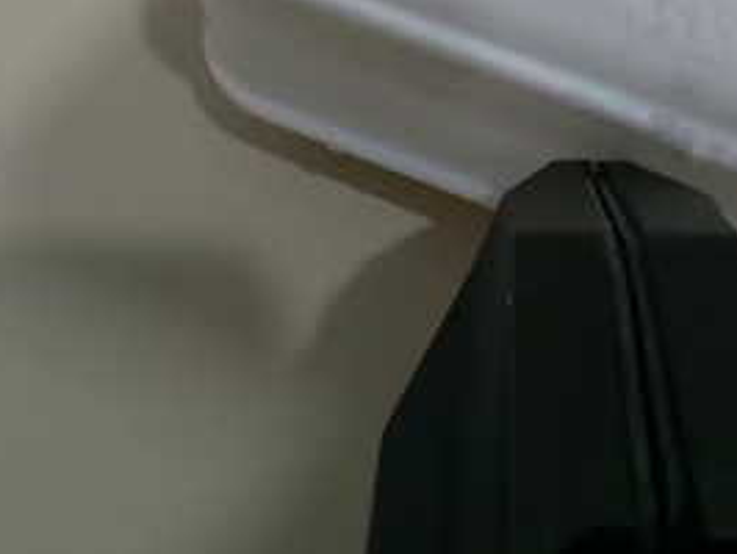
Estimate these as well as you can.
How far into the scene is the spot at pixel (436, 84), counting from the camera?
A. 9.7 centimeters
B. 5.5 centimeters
A
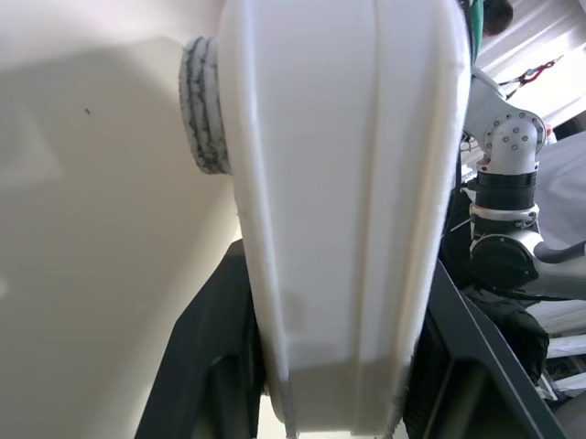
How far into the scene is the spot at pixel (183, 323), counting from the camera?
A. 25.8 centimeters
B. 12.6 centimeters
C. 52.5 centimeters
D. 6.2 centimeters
D
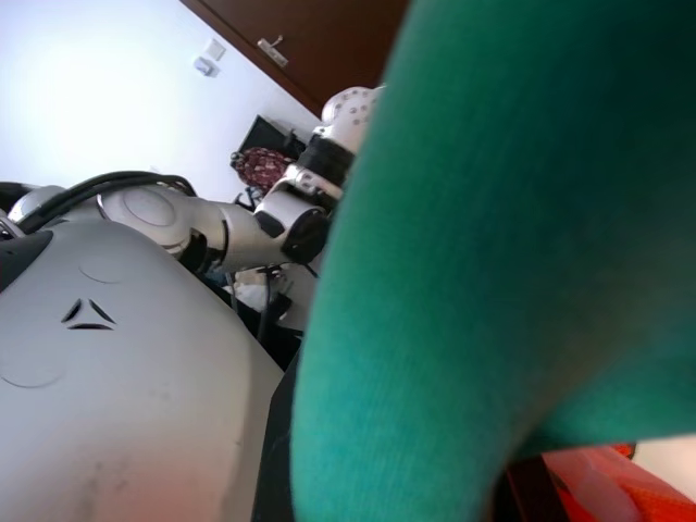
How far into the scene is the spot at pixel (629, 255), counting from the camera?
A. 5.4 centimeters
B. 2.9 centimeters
A
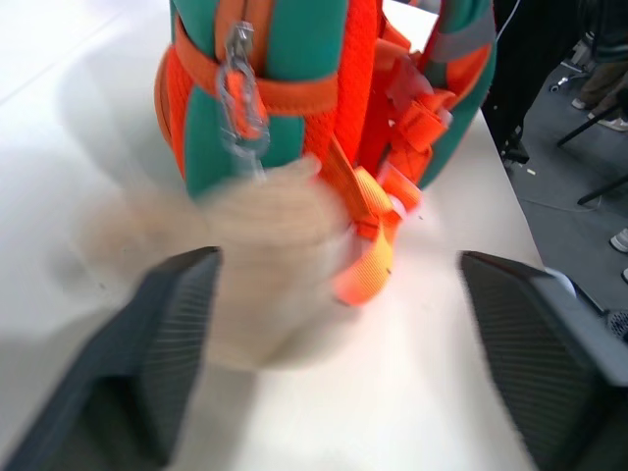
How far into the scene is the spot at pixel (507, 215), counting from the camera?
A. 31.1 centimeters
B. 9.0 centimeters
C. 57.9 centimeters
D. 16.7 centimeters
A
